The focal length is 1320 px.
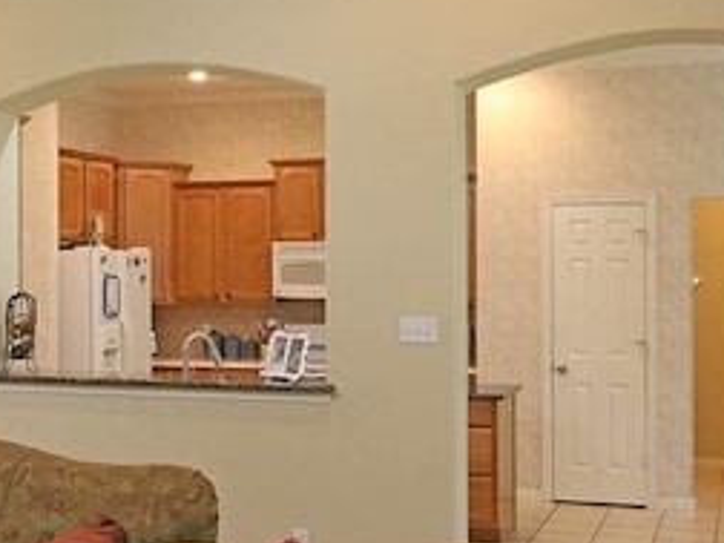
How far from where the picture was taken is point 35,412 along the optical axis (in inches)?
241

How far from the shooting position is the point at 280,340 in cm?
649

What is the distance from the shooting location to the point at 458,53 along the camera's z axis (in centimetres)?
557

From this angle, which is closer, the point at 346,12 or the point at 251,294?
the point at 346,12

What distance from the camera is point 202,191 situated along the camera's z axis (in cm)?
1078

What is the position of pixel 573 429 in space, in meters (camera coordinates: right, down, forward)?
(1.43, 1.08, 9.31)

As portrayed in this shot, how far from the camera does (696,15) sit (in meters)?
5.32

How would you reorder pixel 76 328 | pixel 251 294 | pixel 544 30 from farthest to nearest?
pixel 251 294 > pixel 76 328 > pixel 544 30

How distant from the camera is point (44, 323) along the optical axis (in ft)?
27.8

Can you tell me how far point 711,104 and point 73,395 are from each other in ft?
16.9

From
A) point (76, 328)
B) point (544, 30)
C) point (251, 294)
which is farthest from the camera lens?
point (251, 294)

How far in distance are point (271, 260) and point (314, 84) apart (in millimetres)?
4921

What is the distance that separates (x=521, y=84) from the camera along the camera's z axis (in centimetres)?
940

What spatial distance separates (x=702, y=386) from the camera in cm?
1135

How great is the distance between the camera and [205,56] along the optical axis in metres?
5.88

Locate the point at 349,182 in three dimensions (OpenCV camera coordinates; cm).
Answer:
(-6, -39, 573)

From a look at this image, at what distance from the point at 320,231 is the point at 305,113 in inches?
46.4

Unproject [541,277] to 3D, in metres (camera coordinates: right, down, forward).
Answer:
(1.22, 0.04, 9.35)

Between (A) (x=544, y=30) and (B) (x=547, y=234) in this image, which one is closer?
(A) (x=544, y=30)

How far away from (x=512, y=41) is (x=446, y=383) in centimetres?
144

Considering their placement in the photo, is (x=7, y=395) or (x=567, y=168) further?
(x=567, y=168)

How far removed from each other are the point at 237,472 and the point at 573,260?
163 inches

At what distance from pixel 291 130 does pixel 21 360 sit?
503 cm
